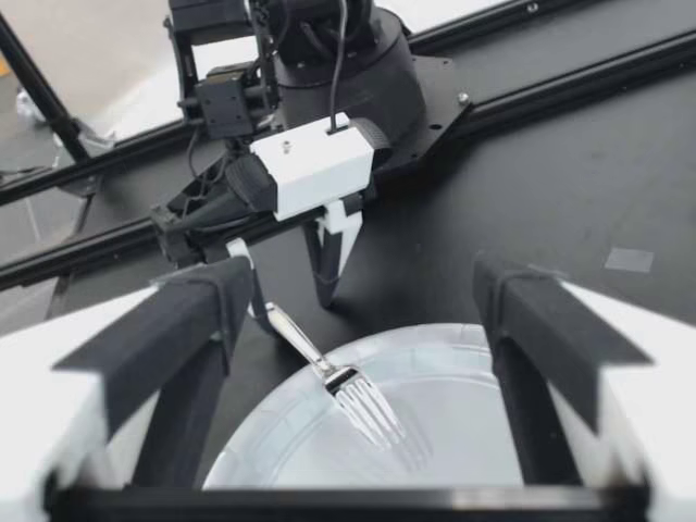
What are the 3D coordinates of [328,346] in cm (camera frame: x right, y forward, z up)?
(-1.1, 48.9, -5.4)

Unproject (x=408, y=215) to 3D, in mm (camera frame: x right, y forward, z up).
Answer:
(52, 566, 45)

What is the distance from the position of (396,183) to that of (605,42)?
249 mm

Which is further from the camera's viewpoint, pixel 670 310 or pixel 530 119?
pixel 530 119

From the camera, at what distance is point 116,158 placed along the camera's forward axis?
799mm

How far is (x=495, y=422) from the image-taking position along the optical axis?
1.297 ft

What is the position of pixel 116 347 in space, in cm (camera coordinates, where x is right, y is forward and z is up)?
(-2.5, 7.6, -0.8)

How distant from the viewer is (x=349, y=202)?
1.386 feet

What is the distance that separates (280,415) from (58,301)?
1.034 ft

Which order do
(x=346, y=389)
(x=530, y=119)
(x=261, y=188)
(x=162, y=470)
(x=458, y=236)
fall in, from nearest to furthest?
(x=162, y=470) → (x=261, y=188) → (x=346, y=389) → (x=458, y=236) → (x=530, y=119)

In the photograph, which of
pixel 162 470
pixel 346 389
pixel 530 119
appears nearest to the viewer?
pixel 162 470

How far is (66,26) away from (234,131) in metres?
0.452

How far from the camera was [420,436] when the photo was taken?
1.332 feet

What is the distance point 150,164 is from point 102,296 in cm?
20.9

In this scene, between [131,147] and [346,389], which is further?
[131,147]

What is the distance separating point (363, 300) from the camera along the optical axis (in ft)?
1.679

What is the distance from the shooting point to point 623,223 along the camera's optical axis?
0.483m

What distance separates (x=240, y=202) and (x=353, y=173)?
2.64 inches

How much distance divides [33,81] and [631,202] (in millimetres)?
606

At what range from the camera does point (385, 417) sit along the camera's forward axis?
0.421 metres

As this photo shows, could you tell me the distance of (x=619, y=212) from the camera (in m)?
0.492

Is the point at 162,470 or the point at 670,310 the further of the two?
the point at 670,310

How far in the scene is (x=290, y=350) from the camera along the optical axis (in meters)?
0.499
